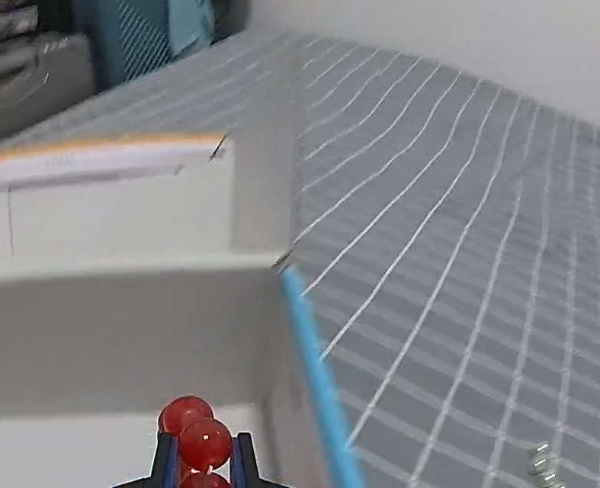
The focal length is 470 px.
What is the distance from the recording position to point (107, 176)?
1.385 feet

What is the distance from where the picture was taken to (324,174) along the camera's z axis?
24.82 inches

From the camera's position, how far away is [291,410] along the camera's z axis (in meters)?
0.22

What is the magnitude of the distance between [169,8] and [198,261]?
978 millimetres

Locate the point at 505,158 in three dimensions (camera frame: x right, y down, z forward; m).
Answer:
(0.371, -0.165, 0.784)

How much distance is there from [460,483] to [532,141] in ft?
2.52

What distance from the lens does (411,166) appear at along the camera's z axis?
693 mm

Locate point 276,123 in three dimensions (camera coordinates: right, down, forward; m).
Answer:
(-0.012, -0.072, 0.274)

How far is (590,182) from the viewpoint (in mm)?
759

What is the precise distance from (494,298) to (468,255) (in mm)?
74

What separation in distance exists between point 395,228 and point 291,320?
0.35 meters

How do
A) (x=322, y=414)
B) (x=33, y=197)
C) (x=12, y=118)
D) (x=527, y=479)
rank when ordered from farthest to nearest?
(x=12, y=118), (x=33, y=197), (x=527, y=479), (x=322, y=414)

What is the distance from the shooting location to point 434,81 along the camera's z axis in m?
0.97

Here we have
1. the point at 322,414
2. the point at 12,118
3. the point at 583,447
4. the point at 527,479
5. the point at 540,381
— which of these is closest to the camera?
the point at 322,414

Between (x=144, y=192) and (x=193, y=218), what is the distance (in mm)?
53

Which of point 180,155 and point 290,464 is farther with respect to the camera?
point 180,155

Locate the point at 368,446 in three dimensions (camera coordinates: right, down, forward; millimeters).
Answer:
(48, 128, 283)

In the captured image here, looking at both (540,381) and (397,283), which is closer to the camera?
(540,381)

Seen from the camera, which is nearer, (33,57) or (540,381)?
(540,381)

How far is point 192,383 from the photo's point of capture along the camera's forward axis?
0.27 metres

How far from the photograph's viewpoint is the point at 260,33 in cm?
116.5

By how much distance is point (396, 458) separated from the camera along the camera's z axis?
10.92 inches

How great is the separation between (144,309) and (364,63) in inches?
36.86
